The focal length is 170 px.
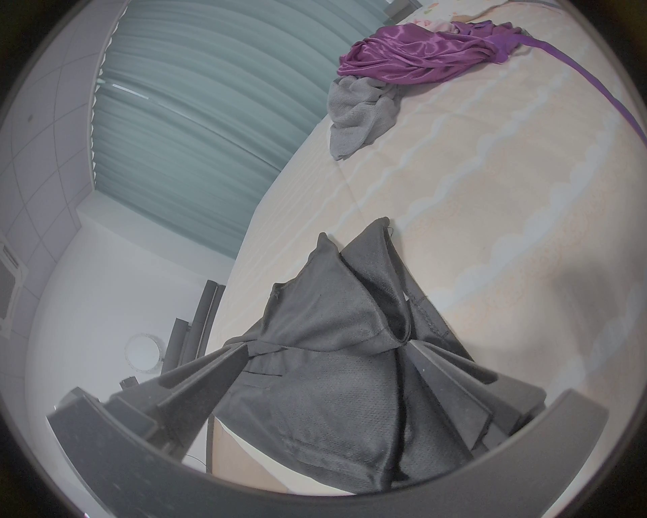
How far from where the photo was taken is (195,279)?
6.759 feet

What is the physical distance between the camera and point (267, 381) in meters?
0.198

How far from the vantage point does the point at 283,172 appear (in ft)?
3.233

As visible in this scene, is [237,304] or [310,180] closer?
[310,180]

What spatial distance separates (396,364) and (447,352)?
0.039m

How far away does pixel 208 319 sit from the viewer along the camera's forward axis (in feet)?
6.044

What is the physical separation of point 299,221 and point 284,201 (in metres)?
0.261

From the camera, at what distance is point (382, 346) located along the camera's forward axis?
9.9cm

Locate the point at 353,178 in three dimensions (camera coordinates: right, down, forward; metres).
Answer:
(0.046, -0.121, 0.250)

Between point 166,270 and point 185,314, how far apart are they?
0.647 meters

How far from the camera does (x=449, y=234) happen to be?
0.358 ft

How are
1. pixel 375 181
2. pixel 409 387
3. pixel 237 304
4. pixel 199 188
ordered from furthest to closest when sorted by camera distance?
1. pixel 199 188
2. pixel 237 304
3. pixel 375 181
4. pixel 409 387

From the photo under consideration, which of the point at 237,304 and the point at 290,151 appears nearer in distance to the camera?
the point at 237,304

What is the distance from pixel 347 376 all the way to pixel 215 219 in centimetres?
247.1

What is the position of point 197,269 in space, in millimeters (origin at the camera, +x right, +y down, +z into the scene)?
(-1704, 142, 2067)

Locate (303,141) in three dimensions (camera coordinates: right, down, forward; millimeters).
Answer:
(-169, -1018, 1340)

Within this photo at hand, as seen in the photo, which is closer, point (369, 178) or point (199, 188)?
point (369, 178)

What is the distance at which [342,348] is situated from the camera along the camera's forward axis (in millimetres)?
128

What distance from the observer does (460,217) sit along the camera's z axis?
0.347 feet

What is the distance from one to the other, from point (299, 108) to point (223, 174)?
3.305 feet

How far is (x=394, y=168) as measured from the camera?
0.610ft

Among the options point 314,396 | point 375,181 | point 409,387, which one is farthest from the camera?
point 375,181

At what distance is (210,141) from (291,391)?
198.0 centimetres
